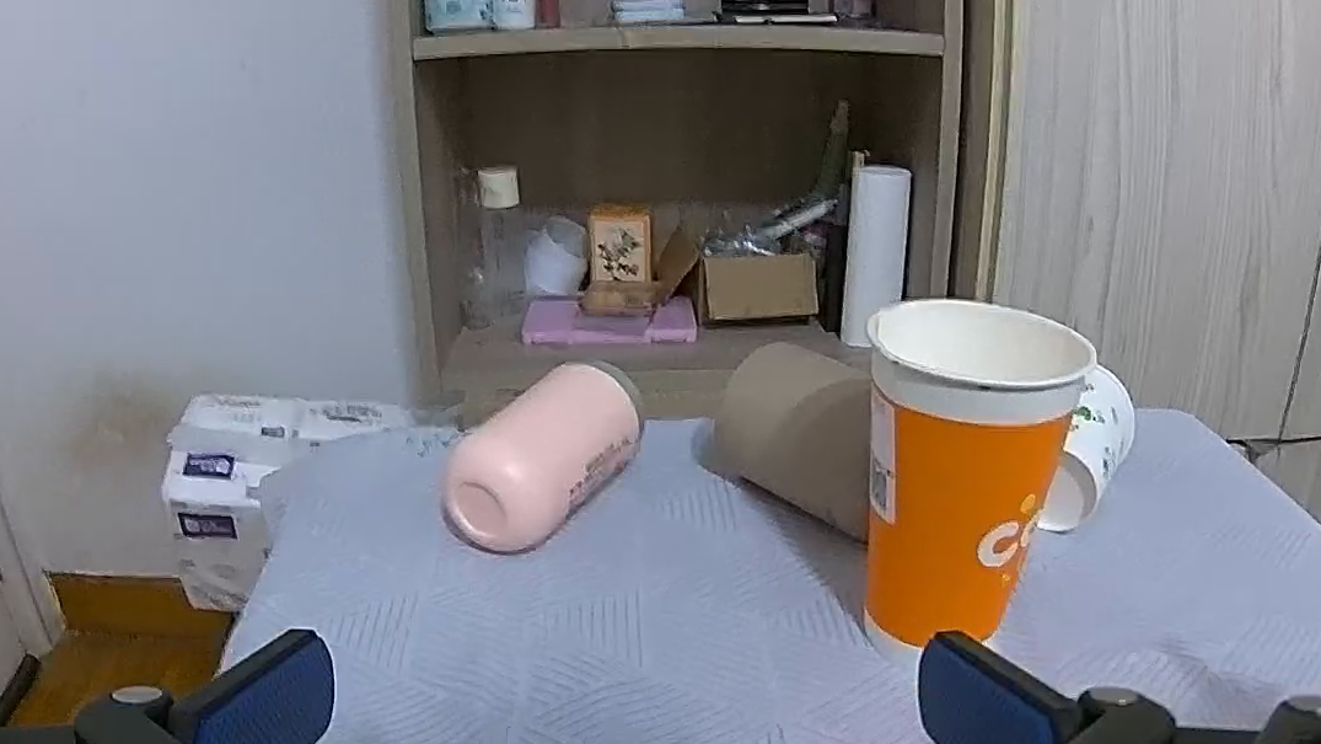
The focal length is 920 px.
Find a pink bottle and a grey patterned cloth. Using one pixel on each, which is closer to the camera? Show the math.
Pink bottle: at (540, 456), depth ≈ 42.6 cm
Grey patterned cloth: at (655, 700), depth ≈ 34.6 cm
Comparison: 34.6 < 42.6
Closer to the camera: grey patterned cloth
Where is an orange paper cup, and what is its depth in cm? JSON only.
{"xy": [976, 390], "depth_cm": 29.0}
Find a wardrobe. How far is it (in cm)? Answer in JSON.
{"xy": [1202, 134], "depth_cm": 67.3}
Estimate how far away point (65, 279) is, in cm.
118.5
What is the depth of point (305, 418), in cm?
105.5
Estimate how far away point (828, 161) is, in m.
1.004
